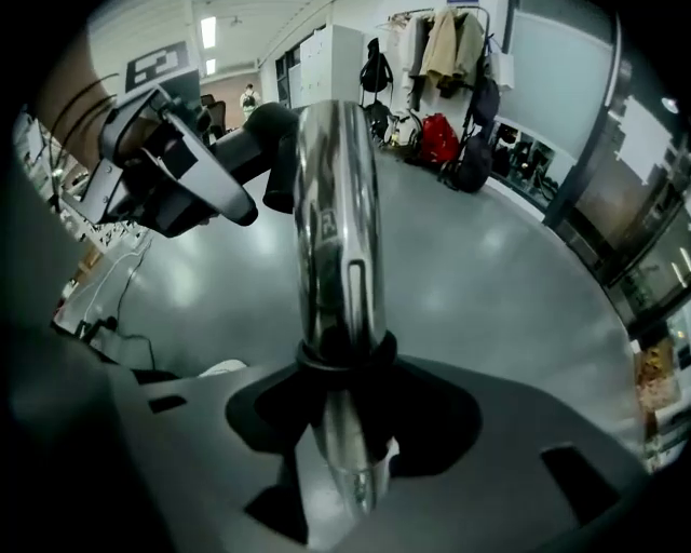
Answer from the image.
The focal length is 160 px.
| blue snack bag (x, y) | Not found |
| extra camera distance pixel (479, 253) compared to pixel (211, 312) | 7.3 in |
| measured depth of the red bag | 35.6 in |
